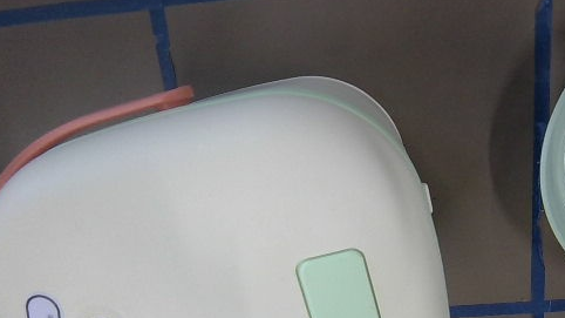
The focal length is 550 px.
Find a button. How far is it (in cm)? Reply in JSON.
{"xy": [335, 279], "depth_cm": 20.8}
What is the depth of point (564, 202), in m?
0.367
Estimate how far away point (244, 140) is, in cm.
20.0
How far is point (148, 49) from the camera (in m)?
0.361
